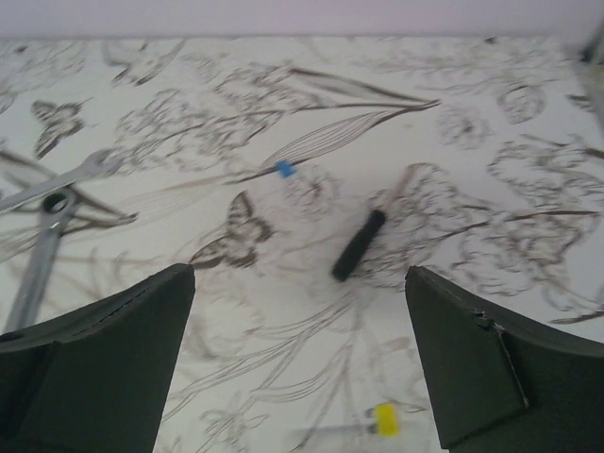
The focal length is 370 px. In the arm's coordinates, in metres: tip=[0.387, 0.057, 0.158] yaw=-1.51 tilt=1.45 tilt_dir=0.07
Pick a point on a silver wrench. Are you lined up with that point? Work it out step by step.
Silver wrench: at (59, 207)
Spot straight below the gripper: (304, 360)
Gap right in the image ≈ -0.235 m
Gap up in the image ≈ 0.142 m
Image right, in the arm's axes = (cos(yaw), sin(yaw)) = (cos(-1.51), sin(-1.51)) = (0.061, -0.998)
Image up, in the arm's axes = (-sin(yaw), cos(yaw)) = (0.998, 0.061)
Move = gap right · image right + gap up · image up = -0.235 · (0.061, -0.998) + 0.142 · (0.998, 0.061) = (0.127, 0.243) m
Target = tip + move = (0.387, 0.057) + (0.127, 0.243) = (0.514, 0.300) m
Distance to move = √(0.127² + 0.243²) = 0.274 m
Lined up (within 0.02 m)? 0.274 ≥ 0.02, so no
